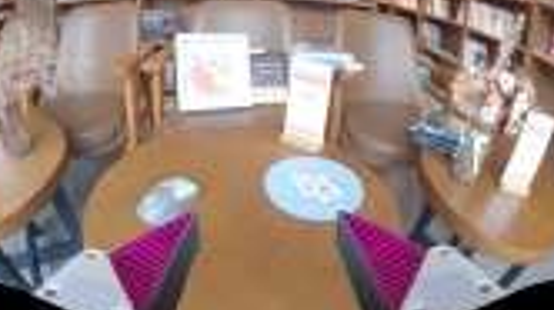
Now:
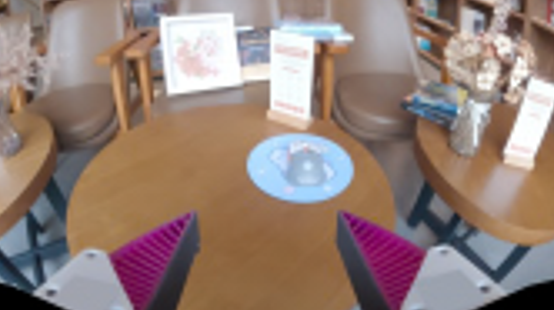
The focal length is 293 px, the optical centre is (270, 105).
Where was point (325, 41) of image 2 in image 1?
[337, 69]
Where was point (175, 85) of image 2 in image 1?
[187, 101]
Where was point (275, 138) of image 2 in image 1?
[290, 159]
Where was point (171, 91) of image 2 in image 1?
[183, 107]
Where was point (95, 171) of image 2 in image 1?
[111, 180]
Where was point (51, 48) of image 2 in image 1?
[62, 52]
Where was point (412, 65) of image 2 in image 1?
[415, 95]
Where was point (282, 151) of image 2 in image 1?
[296, 172]
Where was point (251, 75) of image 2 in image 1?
[261, 97]
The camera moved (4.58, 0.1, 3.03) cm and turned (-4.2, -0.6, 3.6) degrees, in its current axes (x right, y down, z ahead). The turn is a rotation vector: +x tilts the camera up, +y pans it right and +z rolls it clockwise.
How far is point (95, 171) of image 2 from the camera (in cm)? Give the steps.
Match in image 1: (111, 180)
Lens distortion: too large to triangulate
Depth by eye ~ 51.0 cm
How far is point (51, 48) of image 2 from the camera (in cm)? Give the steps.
Match in image 1: (62, 52)
Lens distortion: too large to triangulate
Depth by eye ~ 109.3 cm
